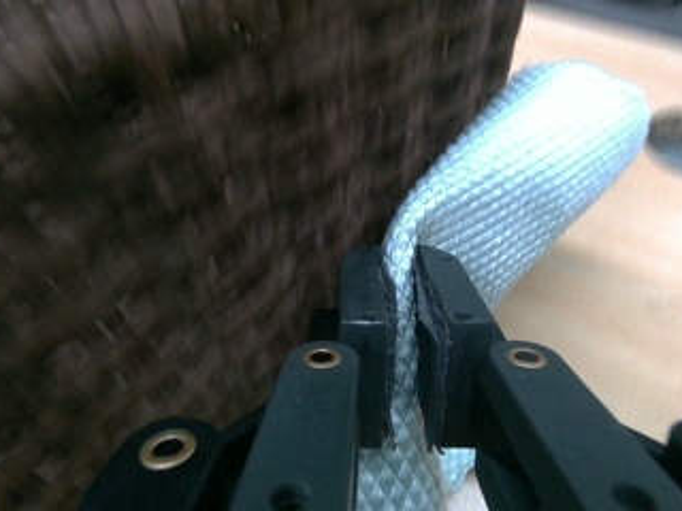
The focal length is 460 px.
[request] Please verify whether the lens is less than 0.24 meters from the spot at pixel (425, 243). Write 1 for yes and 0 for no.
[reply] 1
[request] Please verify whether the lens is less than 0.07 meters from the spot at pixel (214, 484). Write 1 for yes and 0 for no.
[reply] 1
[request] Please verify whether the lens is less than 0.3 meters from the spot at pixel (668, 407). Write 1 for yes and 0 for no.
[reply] 1
